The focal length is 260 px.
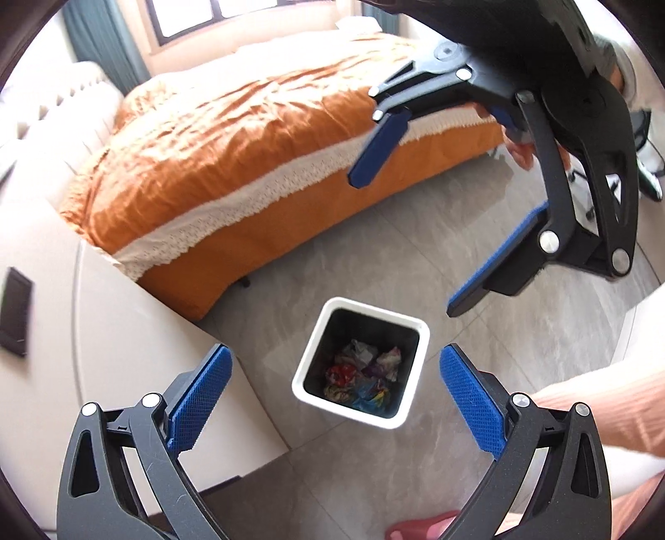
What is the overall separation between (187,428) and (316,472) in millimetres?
680

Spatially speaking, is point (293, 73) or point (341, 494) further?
point (293, 73)

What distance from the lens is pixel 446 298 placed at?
2.507ft

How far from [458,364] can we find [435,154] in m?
0.865

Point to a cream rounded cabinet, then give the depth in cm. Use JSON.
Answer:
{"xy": [124, 312], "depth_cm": 25.3}

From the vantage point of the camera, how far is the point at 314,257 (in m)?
0.884

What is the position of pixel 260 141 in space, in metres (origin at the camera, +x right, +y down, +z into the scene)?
(-0.148, -0.277, 0.453)

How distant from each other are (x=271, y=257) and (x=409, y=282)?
0.440 meters

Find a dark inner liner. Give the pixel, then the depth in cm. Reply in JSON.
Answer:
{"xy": [404, 338], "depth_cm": 51.4}

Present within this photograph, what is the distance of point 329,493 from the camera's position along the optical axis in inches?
20.28

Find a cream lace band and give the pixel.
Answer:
[257,193]

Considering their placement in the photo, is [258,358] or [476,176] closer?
[258,358]

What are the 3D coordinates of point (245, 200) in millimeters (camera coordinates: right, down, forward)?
(-184, -164, 497)

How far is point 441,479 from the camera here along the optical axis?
50.2 centimetres

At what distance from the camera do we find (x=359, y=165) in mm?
147

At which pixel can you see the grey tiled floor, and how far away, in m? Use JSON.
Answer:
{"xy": [373, 249], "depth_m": 0.876}

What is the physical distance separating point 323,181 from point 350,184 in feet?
1.580

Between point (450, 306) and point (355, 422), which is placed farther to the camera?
point (355, 422)

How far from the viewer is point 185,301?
1.950 ft

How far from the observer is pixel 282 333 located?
762 millimetres

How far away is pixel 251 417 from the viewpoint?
1.533ft
